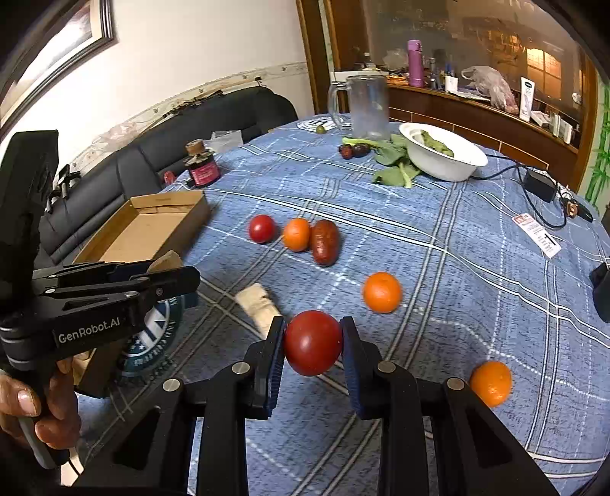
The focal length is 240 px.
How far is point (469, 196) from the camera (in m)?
0.270
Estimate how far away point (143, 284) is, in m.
0.104
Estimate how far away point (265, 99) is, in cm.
109.4
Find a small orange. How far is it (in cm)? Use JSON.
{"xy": [382, 292], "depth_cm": 17.0}
